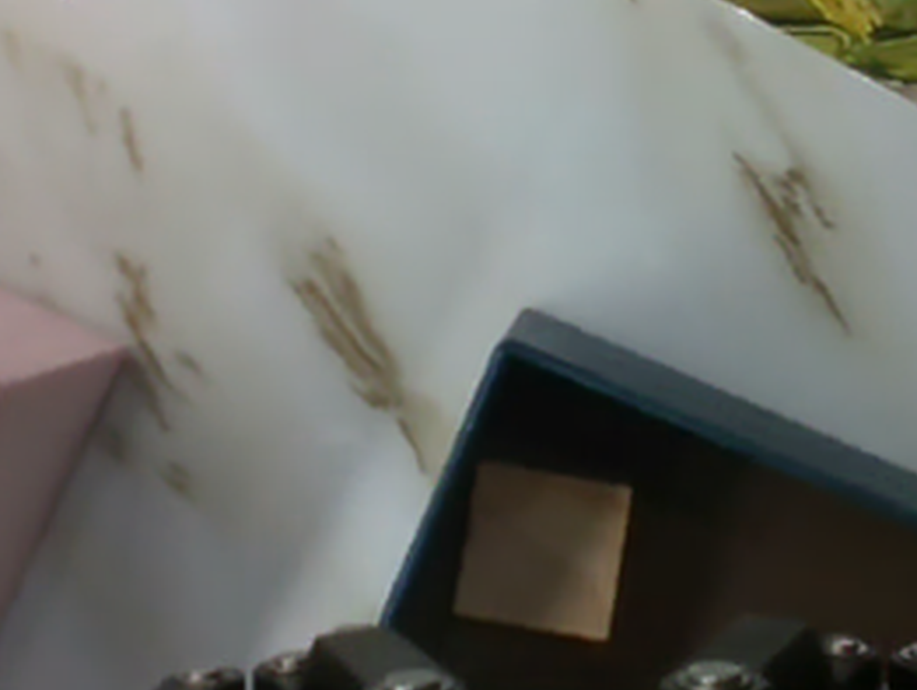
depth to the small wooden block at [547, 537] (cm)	30.5
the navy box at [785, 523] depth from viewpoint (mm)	334
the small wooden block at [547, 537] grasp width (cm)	3.0
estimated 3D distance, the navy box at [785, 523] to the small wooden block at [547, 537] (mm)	58
